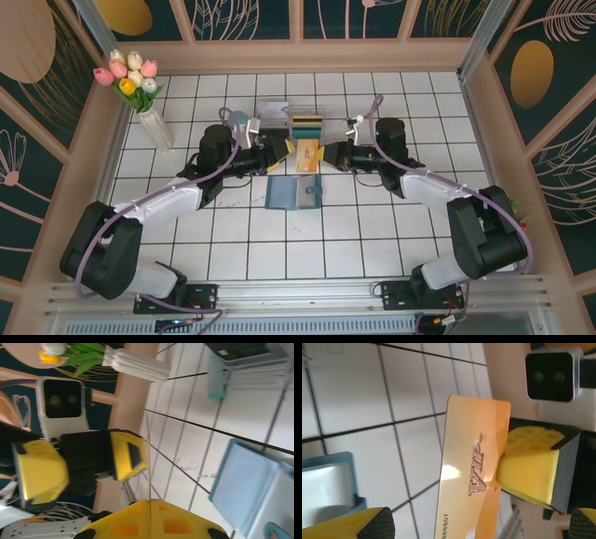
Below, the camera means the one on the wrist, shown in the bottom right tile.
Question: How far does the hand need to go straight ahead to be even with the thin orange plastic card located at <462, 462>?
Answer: 3.9 centimeters more.

